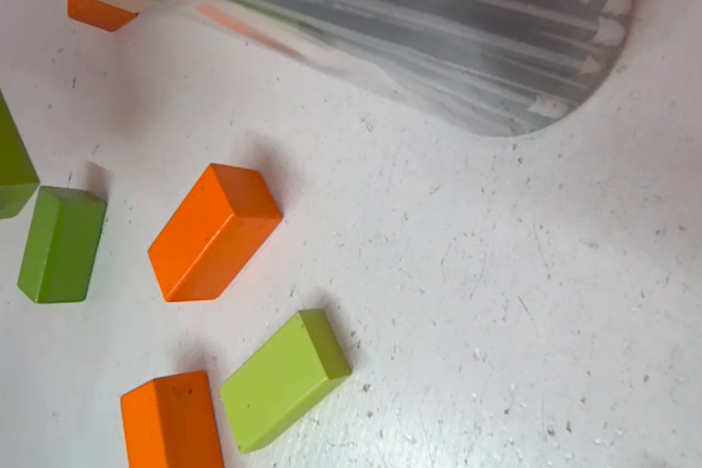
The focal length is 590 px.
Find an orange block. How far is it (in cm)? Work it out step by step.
Location: (226, 218)
Edge pixels: (165, 296), (260, 174)
Size in pixels = √((260 − 165)² + (296 − 174)²) = 155 px
Actual size ≈ 6.8 cm
Depth = focal length × actual size / size in pixels = 590 × 6.8 / 155 = 25.9 cm
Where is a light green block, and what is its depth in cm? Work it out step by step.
Location: (296, 367)
Edge pixels: (256, 351), (307, 411)
Size in pixels = √((307 − 256)² + (411 − 351)²) = 79 px
Actual size ≈ 3.3 cm
Depth = focal length × actual size / size in pixels = 590 × 3.3 / 79 = 24.6 cm
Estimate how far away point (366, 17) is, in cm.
12.6
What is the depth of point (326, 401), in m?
0.25
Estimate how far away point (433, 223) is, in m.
0.23
